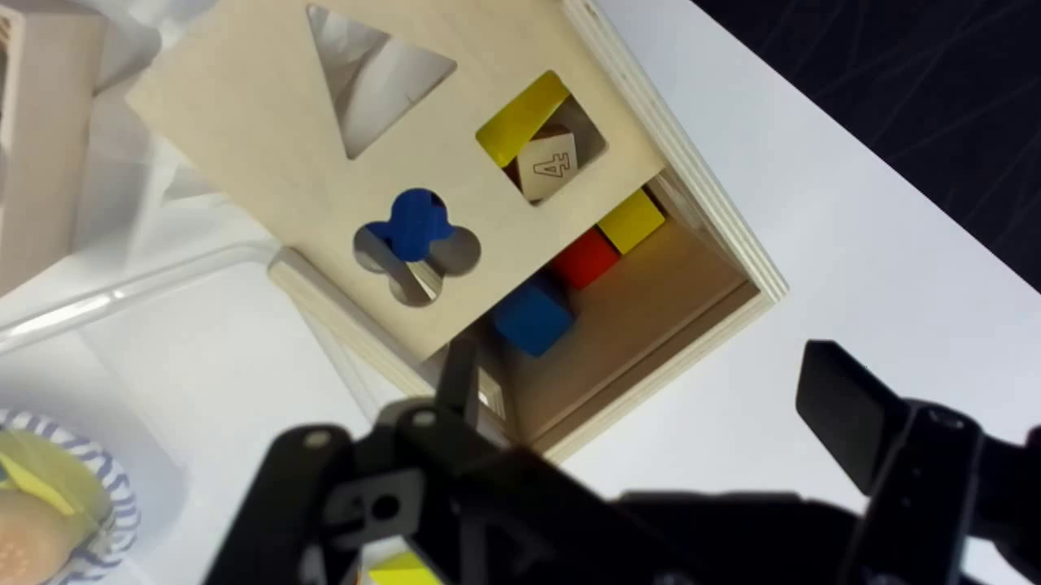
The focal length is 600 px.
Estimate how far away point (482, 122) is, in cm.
20.6
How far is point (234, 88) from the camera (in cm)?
18.9
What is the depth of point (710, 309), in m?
0.247
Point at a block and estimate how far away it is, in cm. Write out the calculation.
Pixel: (587, 257)
Endpoints: (562, 280), (607, 241)
Size in the image = sqrt((607 - 562)**2 + (280 - 241)**2) = 60 px
Physical size ~ 3.2 cm
Depth = focal length * physical size / size in the image = 600 * 3.2 / 60 = 32.0 cm
